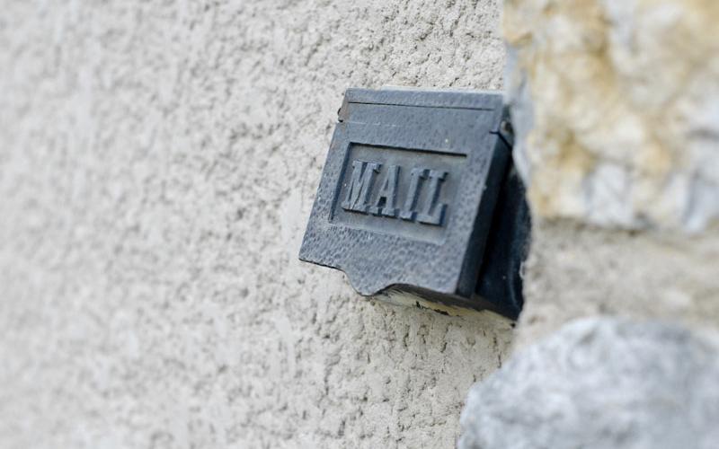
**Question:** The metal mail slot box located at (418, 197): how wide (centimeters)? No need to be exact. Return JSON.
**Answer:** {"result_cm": 10}

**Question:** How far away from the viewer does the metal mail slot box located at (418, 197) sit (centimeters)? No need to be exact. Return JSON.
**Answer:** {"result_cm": 57}

